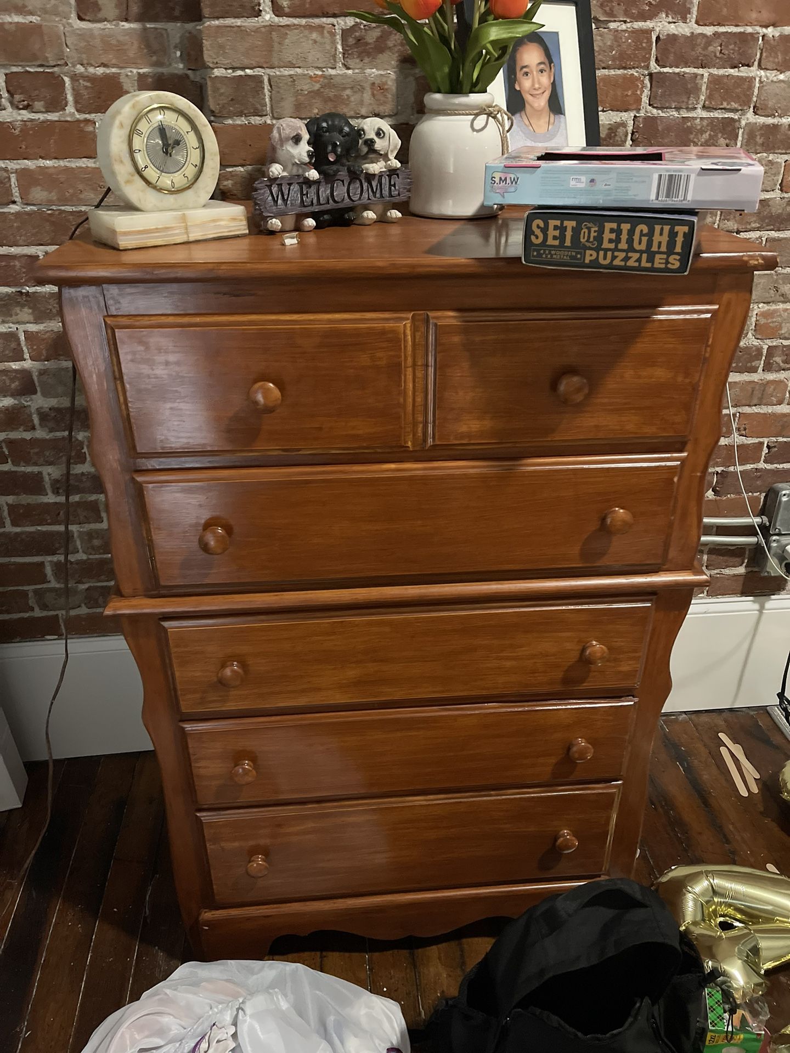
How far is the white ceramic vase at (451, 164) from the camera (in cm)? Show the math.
Endpoints: (460, 94), (460, 219)
Actual size ~ 19.4 cm
Apparent size = 219 - 94 = 125 px
Focal length ~ 780 px
Distance = focal length * actual size / apparent size = 780 * 19.4 / 125 = 121.1 cm
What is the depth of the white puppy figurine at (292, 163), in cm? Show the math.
Endpoints: (276, 121), (279, 230)
Actual size ~ 16.2 cm
Apparent size = sqrt((279 - 276)**2 + (230 - 121)**2) = 109 px
Distance = focal length * actual size / apparent size = 780 * 16.2 / 109 = 115.9 cm
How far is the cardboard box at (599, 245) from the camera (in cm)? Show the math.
Endpoints: (522, 240), (694, 243)
Actual size ~ 20.9 cm
Apparent size = sqrt((694 - 522)**2 + (243 - 240)**2) = 172 px
Distance = focal length * actual size / apparent size = 780 * 20.9 / 172 = 94.8 cm
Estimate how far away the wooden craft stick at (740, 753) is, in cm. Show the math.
Endpoints: (720, 731), (758, 778)
Actual size ~ 15.3 cm
Apparent size = sqrt((758 - 720)**2 + (778 - 731)**2) = 60 px
Distance = focal length * actual size / apparent size = 780 * 15.3 / 60 = 198.9 cm
